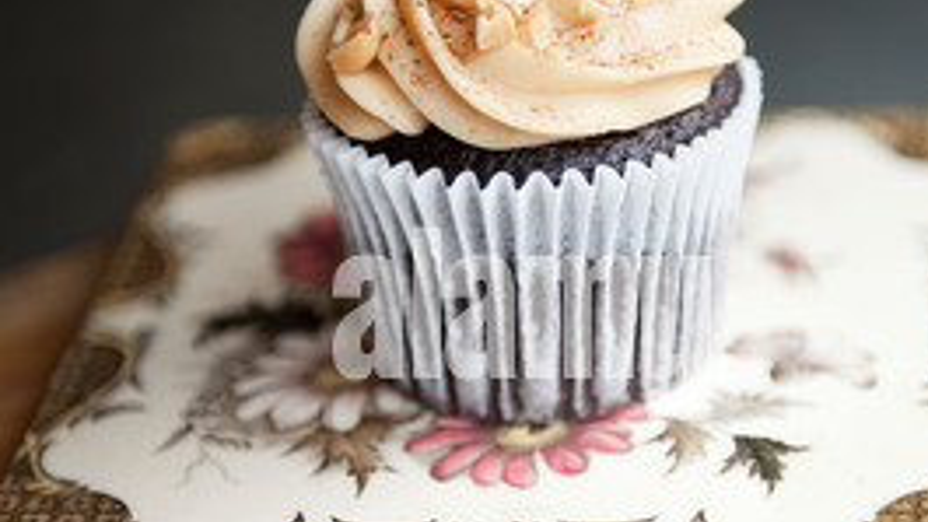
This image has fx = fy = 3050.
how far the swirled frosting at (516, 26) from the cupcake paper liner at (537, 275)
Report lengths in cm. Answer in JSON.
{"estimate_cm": 3.8}
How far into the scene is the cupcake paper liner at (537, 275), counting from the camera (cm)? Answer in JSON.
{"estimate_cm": 45.3}
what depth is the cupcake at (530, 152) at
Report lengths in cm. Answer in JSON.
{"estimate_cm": 44.4}
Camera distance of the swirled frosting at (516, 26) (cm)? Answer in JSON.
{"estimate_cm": 43.9}
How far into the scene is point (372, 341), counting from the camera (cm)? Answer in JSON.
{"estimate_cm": 47.7}
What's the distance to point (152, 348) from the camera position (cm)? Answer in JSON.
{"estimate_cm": 49.1}
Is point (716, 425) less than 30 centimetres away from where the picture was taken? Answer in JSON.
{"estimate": false}
